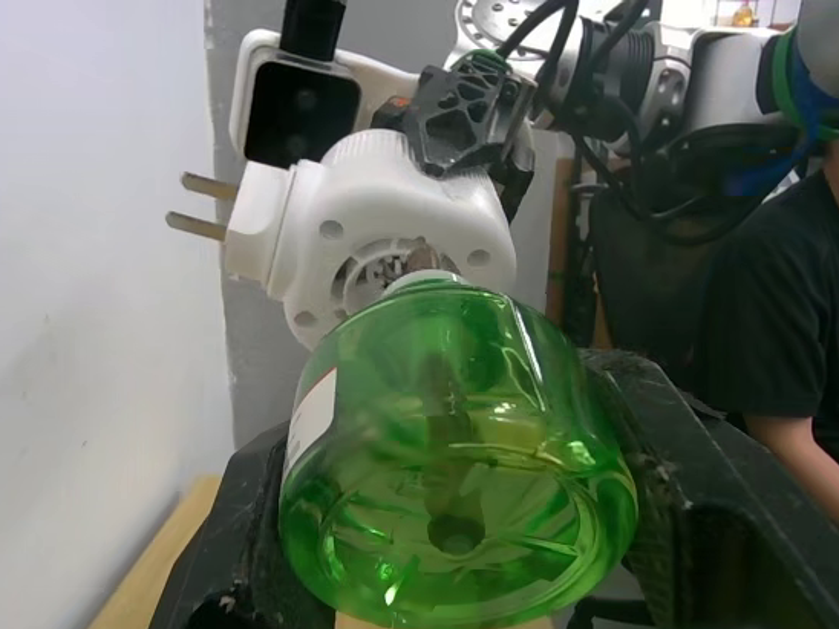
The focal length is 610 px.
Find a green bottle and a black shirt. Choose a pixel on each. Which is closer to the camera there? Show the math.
Green bottle: at (458, 498), depth ≈ 6.9 cm
Black shirt: at (792, 345), depth ≈ 84.6 cm
Comparison: 6.9 < 84.6
Closer to the camera: green bottle
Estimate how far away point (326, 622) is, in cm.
8.1
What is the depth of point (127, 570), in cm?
50.4
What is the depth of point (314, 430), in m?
0.071
